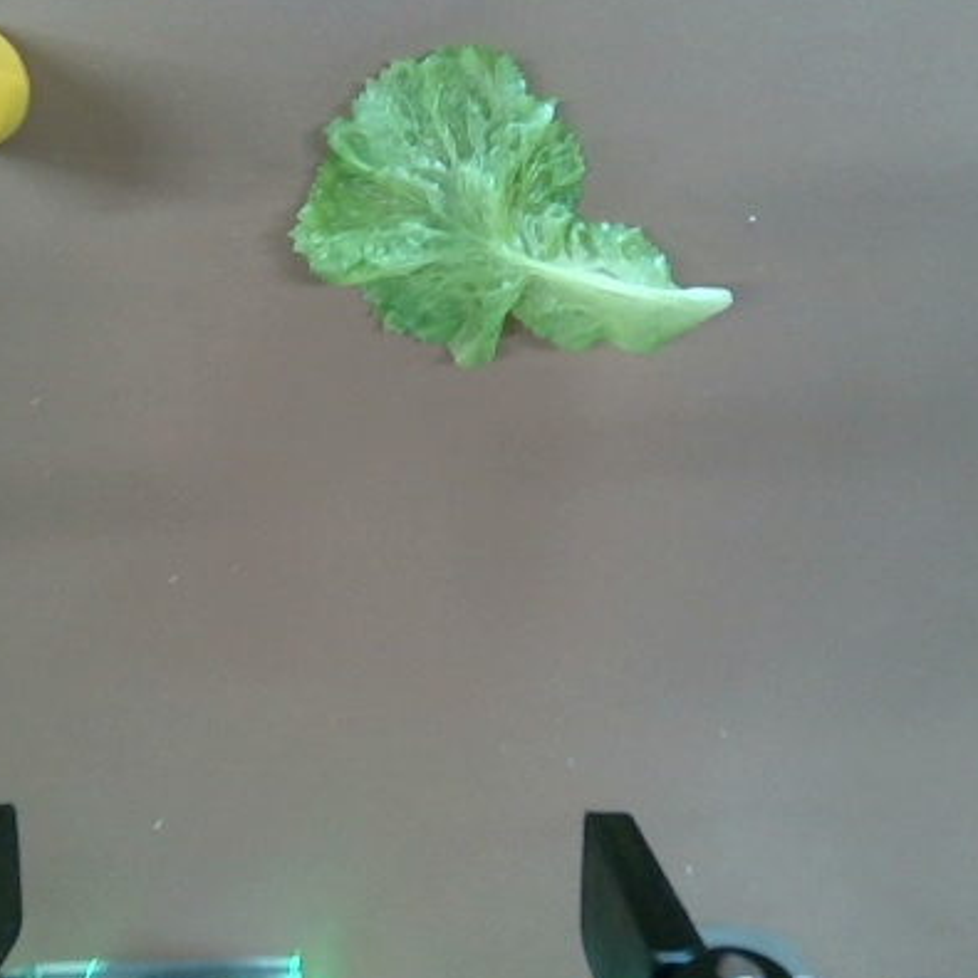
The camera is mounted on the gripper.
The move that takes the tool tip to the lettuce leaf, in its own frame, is 43 mm right, 149 mm up and 236 mm forward.
